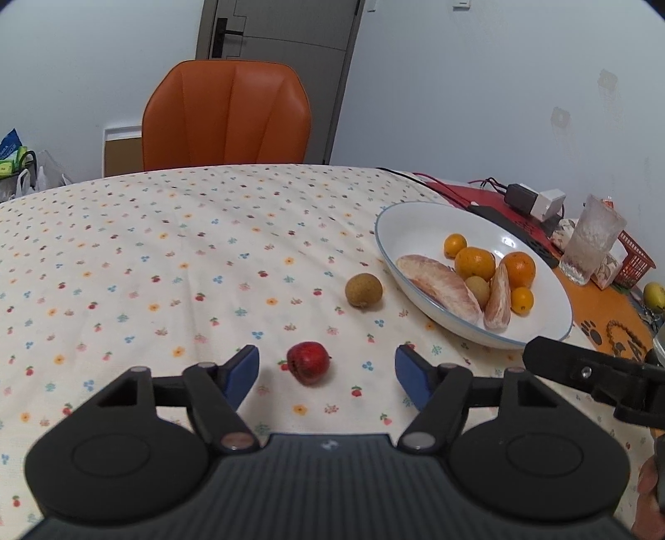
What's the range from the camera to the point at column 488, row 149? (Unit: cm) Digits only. 86.7
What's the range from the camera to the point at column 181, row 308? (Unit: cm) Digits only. 19.7
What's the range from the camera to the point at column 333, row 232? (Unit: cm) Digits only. 31.3
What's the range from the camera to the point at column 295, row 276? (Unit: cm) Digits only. 24.9
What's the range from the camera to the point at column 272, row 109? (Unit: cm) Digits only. 78.4
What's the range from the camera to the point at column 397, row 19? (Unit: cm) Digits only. 109.3
